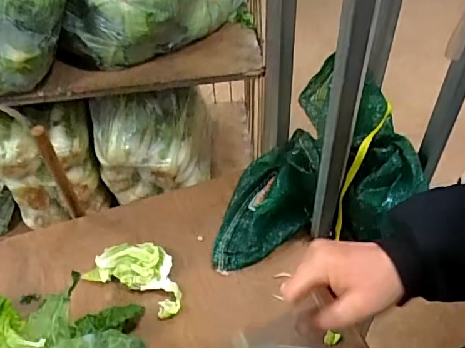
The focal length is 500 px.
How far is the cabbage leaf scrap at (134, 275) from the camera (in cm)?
79.4
